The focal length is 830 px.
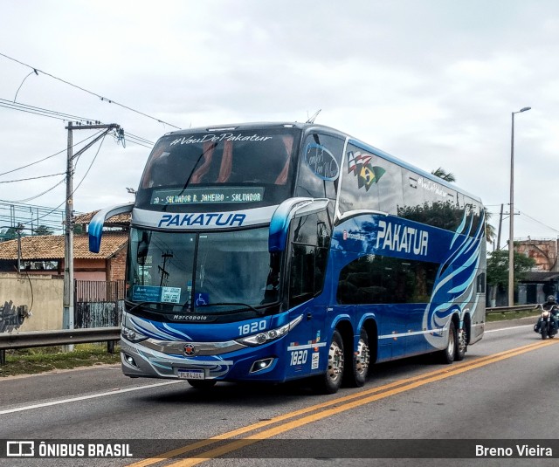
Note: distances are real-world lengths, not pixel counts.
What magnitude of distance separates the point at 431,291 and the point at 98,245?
27.1 feet

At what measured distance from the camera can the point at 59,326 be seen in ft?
108

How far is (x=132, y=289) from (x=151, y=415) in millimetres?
2018

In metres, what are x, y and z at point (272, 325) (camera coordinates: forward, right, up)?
(10.59, -0.08, -1.18)

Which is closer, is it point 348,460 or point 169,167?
point 348,460

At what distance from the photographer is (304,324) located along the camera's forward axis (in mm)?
11188

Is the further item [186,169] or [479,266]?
[479,266]

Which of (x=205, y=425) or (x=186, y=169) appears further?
(x=186, y=169)

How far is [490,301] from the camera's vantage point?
58.9 m

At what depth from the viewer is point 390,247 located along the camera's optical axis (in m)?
14.5

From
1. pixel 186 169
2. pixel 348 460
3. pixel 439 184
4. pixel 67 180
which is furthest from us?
pixel 67 180

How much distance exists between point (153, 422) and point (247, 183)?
11.3ft

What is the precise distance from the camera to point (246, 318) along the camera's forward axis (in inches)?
418

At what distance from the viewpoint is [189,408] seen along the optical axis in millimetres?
10680

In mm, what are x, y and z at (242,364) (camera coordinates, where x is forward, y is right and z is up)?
(10570, -475, -1677)

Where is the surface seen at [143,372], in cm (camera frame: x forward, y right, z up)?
(1105, -182, -186)

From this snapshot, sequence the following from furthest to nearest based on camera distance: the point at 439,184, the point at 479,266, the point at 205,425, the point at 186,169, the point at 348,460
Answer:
the point at 479,266, the point at 439,184, the point at 186,169, the point at 205,425, the point at 348,460

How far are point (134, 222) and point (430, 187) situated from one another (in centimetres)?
760

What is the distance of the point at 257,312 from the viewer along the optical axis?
10.6 metres

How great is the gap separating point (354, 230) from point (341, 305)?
128cm

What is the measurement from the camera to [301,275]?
11.2 m

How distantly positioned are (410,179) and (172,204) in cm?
606

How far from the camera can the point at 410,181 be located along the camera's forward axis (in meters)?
15.8
